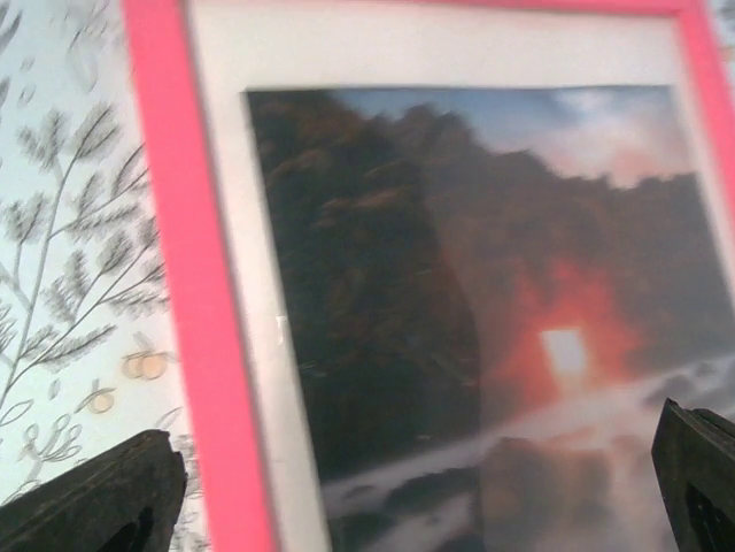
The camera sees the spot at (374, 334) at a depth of 21cm.
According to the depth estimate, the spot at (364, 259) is 22cm from the camera.
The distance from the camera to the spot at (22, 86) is 20cm.
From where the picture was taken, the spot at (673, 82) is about 29cm away.
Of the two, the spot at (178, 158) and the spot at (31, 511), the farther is the spot at (178, 158).
